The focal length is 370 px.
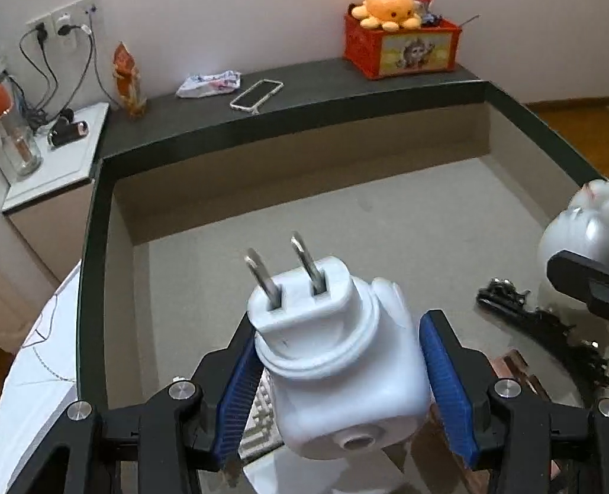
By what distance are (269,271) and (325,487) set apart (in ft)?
0.395

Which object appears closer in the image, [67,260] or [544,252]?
[544,252]

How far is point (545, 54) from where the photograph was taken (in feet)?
4.302

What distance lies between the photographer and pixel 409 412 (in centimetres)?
8.7

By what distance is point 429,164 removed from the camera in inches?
9.88

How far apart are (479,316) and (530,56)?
5.754 ft

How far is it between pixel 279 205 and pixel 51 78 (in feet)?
3.559

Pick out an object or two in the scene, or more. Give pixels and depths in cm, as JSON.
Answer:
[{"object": "phone", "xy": [258, 93], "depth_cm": 95.6}, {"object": "plush octopus", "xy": [389, 7], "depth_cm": 83.8}, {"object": "large dark-rimmed box", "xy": [290, 115], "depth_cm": 21.3}, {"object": "white plug adapter", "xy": [337, 357], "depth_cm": 8.7}]

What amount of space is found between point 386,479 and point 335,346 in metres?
0.069

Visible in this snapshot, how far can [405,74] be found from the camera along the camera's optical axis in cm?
100.6

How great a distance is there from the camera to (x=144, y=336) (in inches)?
7.06

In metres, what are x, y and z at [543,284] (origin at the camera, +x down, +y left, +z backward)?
(0.021, -0.121, -0.157)

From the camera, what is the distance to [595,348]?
13.9 centimetres

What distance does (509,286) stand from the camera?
0.169 metres

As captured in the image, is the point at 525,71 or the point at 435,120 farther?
the point at 525,71

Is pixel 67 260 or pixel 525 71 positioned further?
pixel 525 71

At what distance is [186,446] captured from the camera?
69 millimetres

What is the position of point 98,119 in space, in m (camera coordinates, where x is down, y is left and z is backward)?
(-0.358, 0.610, -0.895)
